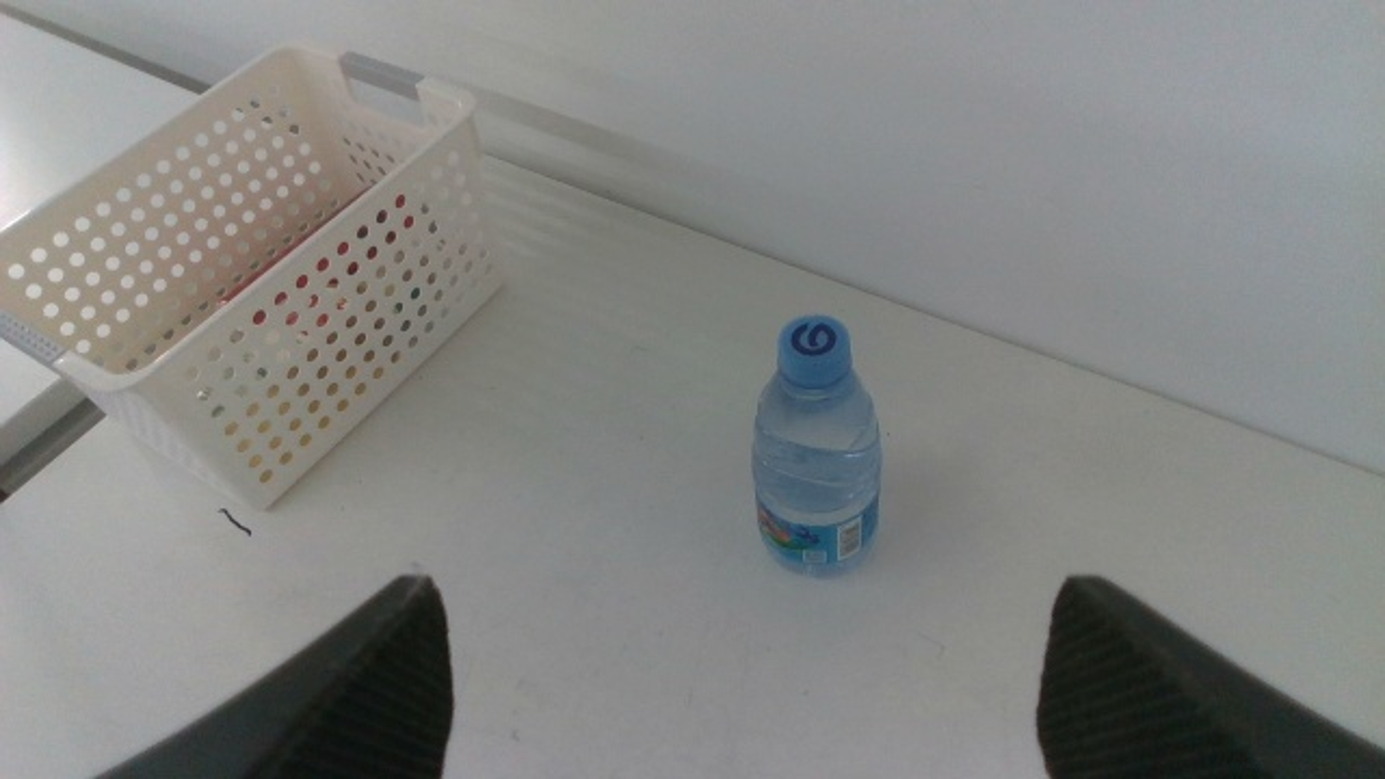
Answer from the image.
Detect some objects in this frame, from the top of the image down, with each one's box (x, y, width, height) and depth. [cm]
- white plastic basket: [0, 45, 500, 461], 69.8 cm
- clear plastic water bottle: [753, 316, 128, 260], 44.5 cm

